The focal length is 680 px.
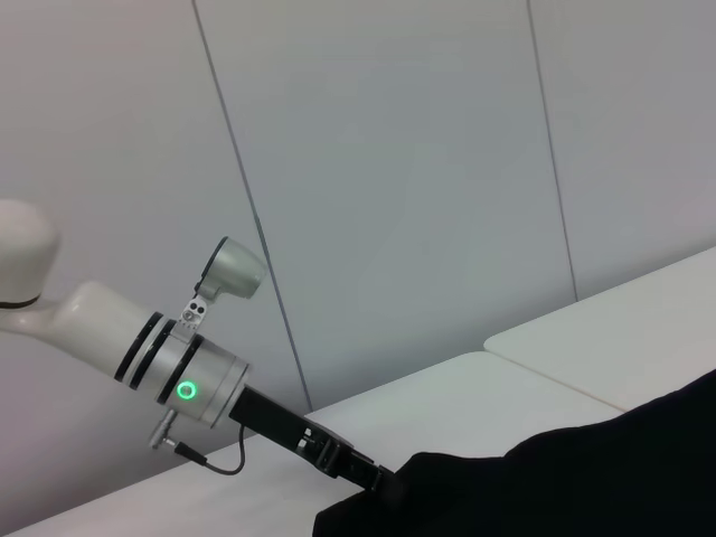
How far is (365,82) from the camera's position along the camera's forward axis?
2.545 ft

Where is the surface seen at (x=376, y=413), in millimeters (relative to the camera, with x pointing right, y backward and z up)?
(12, -717, -151)

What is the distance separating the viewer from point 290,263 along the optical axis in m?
0.790

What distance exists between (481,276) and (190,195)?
378 millimetres

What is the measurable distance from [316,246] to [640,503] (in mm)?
449

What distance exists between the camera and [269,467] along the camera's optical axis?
661 mm

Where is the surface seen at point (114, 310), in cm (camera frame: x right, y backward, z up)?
(-16.5, -45.0, -2.7)

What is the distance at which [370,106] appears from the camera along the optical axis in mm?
784

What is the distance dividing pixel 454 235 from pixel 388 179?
115 millimetres

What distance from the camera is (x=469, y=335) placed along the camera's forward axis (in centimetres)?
88.6

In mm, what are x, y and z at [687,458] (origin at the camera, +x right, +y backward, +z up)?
(239, -508, -140)

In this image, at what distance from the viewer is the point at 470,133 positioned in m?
0.832

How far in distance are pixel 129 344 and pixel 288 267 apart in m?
0.356

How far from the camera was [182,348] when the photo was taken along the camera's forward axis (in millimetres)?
452

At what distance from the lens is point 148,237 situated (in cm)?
73.2

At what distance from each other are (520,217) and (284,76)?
1.149 ft

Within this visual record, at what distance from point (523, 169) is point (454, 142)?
0.338 feet

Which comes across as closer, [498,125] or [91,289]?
[91,289]

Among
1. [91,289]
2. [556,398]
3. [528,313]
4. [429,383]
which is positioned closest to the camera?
[91,289]

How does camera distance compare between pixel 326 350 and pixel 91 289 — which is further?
pixel 326 350

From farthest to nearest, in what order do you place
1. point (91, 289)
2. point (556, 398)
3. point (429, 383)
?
point (429, 383) → point (556, 398) → point (91, 289)

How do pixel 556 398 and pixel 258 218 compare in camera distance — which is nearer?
pixel 556 398

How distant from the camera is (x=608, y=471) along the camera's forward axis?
0.516 metres
